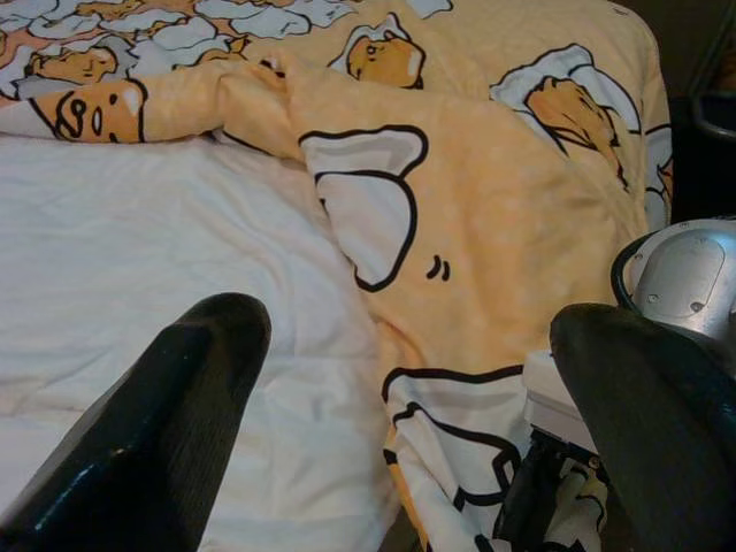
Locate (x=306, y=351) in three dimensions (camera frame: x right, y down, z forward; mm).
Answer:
(-45, 50, 318)

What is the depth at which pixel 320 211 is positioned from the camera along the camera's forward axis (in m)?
0.400

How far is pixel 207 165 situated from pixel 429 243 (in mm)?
234

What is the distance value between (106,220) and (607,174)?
18.23 inches

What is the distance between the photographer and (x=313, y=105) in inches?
16.64

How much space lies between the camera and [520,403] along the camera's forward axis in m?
0.285

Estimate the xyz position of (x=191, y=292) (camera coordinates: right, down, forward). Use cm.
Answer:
(-13.1, 1.1, 33.7)

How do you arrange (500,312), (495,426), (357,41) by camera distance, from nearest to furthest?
(495,426) < (500,312) < (357,41)

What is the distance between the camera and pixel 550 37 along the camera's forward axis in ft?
2.075

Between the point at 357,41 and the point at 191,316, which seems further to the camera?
the point at 357,41

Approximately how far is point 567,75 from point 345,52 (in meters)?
0.281

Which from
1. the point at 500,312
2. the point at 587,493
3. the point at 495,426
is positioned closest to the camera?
the point at 587,493

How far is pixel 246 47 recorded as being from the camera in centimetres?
61.2

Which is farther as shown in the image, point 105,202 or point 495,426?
point 105,202

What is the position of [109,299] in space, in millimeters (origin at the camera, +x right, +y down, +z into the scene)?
(-189, 16, 331)

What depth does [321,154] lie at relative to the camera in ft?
1.280

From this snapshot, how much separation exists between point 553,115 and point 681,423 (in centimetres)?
52.8

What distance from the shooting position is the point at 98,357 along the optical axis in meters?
0.297

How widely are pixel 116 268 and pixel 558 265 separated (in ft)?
1.080

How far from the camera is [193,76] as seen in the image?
0.463 m

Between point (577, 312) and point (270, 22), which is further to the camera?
point (270, 22)

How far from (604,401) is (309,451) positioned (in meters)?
0.227

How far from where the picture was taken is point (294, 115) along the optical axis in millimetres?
415
